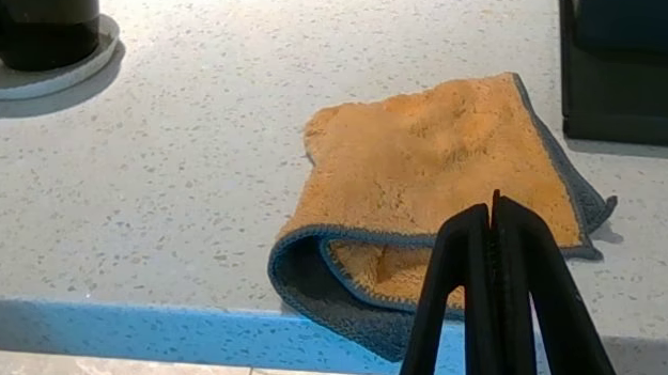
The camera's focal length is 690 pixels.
Give me the difference in range between the spot at (331,41) and the spot at (138,144), the first being farther. Use centimetres. Number only.
Answer: 7.3
Estimate the depth separation of the spot at (630,156) relative to the spot at (382,361). Use centimetres. Number only.
Answer: 6.5
quick q: the spot at (343,80) under 100 cm from the cam? (yes/no)
Answer: yes
Depth reading at the spot at (510,107) (centimetres)? Number only.
Answer: 38.0
What's the as-the-crow-flies distance from the spot at (382,361) to the spot at (343,80) (centimetres)? Number only.
Answer: 19.9
